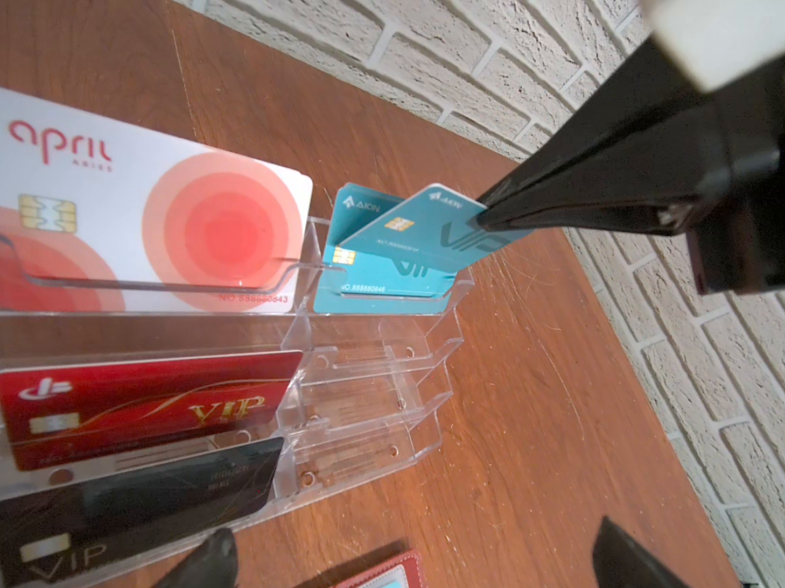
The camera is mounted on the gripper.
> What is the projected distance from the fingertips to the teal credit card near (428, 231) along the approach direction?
The teal credit card near (428, 231) is 9.8 cm ahead.
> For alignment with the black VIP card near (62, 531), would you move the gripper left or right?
The black VIP card near (62, 531)? left.
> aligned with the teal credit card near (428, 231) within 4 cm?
no
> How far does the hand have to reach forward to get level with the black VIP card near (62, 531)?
Around 1.9 cm forward.
